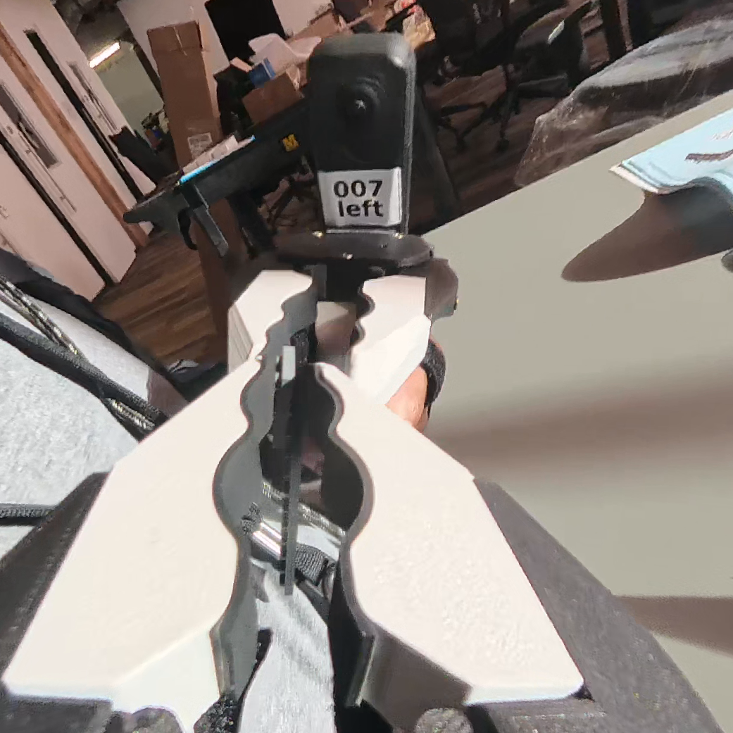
Tell me which of the surface at (610, 415) and the surface at (430, 63) is more distant from the lens. Return JSON.
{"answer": "surface at (430, 63)"}
Which object has the greater depth, the surface at (269, 237) or the grey table at (648, 440)? Return JSON.
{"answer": "surface at (269, 237)"}
Check whether the surface at (658, 439) lies at a greater depth than the surface at (472, 348). Return JSON.
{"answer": false}
Is it the surface at (237, 136) or the surface at (32, 545) that's farther from the camera? Return JSON.
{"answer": "surface at (237, 136)"}
